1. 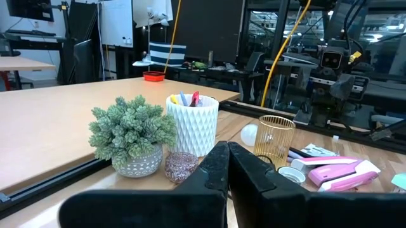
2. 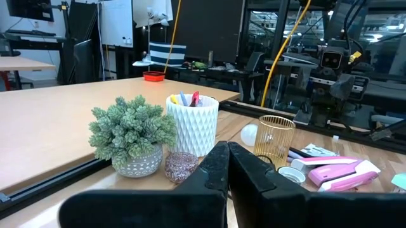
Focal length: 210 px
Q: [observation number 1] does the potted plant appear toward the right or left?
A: Left
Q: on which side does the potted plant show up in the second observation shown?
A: Left
